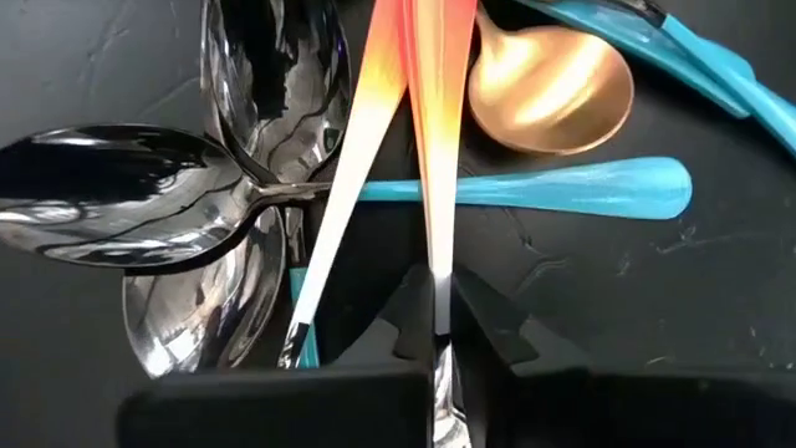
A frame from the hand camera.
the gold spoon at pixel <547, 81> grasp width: 4.4 cm
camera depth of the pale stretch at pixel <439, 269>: 9.9 cm
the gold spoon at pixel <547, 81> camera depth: 11.2 cm
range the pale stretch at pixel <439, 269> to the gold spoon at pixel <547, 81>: 6.1 cm
